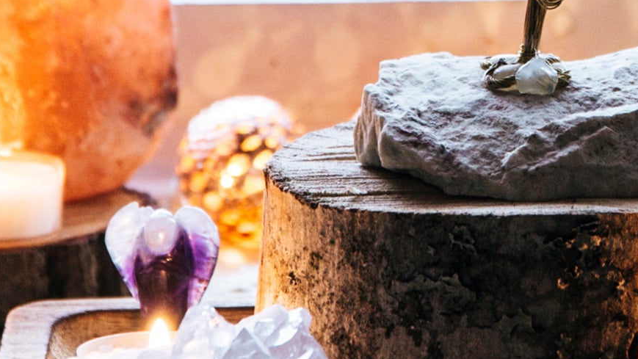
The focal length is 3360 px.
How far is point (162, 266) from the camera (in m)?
0.743
